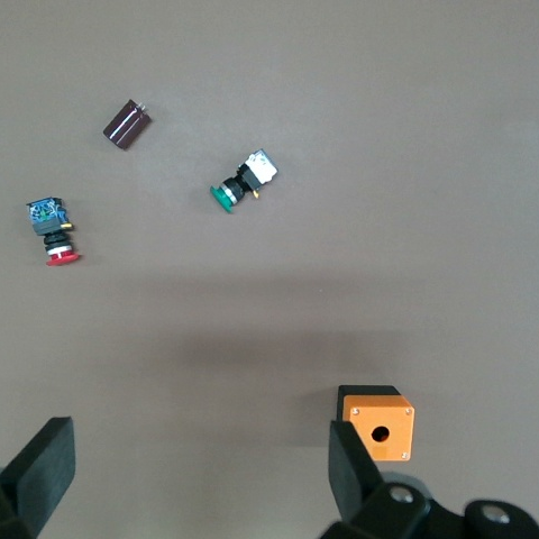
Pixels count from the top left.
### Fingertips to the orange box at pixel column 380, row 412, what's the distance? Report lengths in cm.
The orange box at pixel column 380, row 412 lies roughly 41.7 cm from the fingertips.

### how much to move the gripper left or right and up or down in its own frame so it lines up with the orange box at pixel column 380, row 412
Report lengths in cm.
To line the gripper up with the orange box at pixel column 380, row 412 in its own frame, it should move 18.9 cm to the right and 15.1 cm down.

